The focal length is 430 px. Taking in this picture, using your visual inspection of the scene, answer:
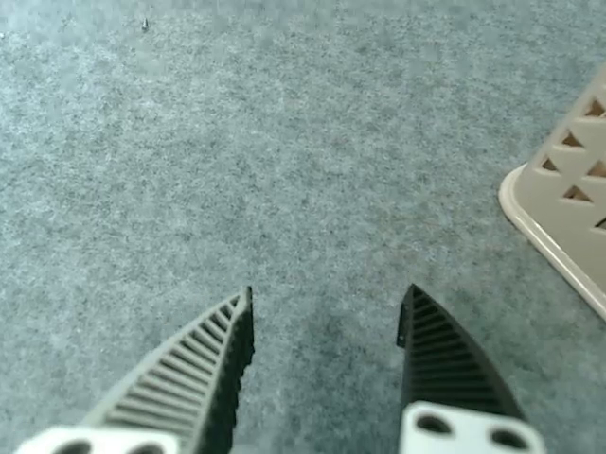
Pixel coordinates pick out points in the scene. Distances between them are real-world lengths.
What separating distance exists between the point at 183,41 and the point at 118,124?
54 millimetres

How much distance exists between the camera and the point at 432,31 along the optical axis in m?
0.206

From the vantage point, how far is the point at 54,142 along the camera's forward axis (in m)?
0.180

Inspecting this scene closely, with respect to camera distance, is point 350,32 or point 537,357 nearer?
point 537,357

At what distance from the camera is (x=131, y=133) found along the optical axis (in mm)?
182

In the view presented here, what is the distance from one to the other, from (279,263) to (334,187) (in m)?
0.038

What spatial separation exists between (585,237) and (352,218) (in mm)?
78

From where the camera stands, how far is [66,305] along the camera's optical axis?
0.152 m

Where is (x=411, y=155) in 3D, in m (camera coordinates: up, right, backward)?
(0.029, 0.048, -0.177)

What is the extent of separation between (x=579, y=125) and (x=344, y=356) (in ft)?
0.339

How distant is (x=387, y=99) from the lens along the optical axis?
0.189 m

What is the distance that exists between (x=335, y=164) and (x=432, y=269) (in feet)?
0.184

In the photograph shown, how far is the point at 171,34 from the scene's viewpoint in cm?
20.7

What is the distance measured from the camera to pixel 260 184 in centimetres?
17.2

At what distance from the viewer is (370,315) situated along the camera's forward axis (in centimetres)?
15.2

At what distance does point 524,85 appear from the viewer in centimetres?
19.2

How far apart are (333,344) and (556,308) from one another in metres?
0.081

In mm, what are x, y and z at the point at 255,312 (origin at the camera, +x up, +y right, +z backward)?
(-31, -14, -152)

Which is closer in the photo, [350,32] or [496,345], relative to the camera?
[496,345]

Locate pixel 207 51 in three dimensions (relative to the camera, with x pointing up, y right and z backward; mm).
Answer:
(82, -41, -202)
